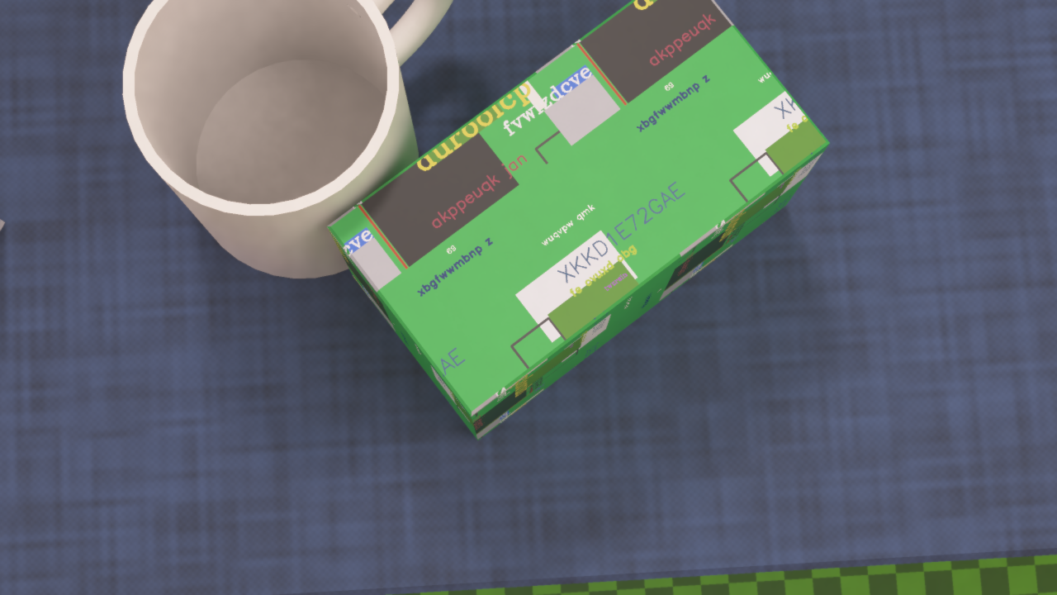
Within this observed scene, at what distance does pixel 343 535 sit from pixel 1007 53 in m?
0.255

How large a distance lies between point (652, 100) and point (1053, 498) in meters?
0.181

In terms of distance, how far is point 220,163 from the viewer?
55.3cm

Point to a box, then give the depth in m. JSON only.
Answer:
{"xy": [578, 202], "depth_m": 0.474}

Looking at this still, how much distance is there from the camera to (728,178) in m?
0.475

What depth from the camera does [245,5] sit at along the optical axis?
502 mm

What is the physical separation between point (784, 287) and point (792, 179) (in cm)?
6.3

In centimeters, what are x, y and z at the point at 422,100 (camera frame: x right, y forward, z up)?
(-3.3, 56.1, 6.2)

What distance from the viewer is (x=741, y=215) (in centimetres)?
48.7

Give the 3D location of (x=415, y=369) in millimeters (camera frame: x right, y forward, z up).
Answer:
(-34, 547, -22)

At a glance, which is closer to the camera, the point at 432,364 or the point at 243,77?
the point at 432,364

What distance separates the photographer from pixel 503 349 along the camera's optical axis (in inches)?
18.39

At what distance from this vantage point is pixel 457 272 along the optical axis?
1.543 ft

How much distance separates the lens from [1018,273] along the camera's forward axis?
1.814ft

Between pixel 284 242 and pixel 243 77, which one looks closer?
pixel 284 242

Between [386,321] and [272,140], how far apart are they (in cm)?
6.6

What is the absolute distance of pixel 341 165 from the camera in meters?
0.553
